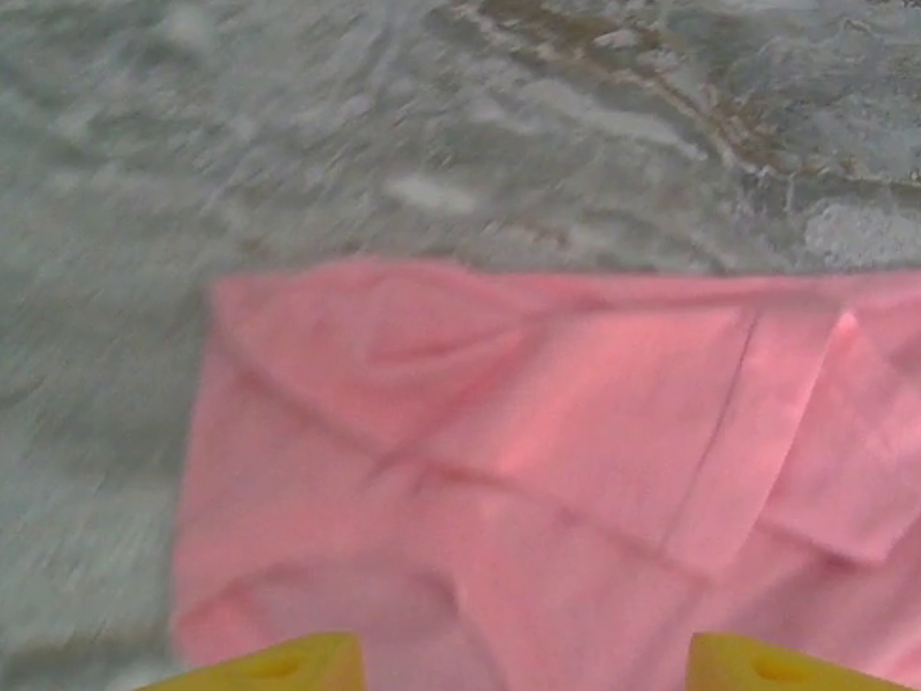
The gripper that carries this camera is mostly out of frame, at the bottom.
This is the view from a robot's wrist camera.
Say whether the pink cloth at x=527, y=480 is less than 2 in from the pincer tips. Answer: no
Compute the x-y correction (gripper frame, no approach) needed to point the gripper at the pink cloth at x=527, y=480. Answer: right: 0.1 in / down: 2.1 in
